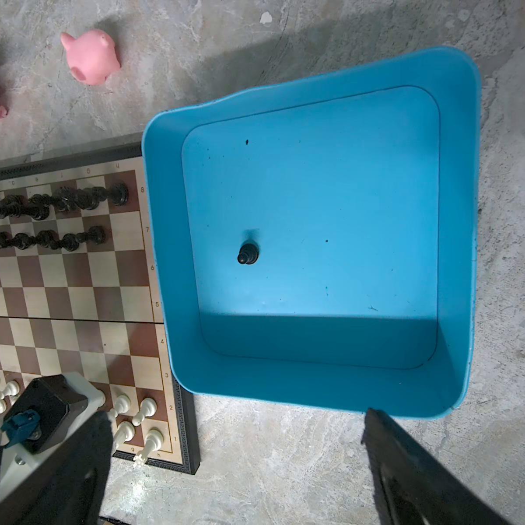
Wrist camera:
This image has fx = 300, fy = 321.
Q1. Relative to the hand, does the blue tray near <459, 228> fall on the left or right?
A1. Right

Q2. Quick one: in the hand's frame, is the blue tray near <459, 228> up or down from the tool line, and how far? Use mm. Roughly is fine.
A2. 29 mm up

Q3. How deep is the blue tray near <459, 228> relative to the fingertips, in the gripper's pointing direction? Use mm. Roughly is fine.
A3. 89 mm

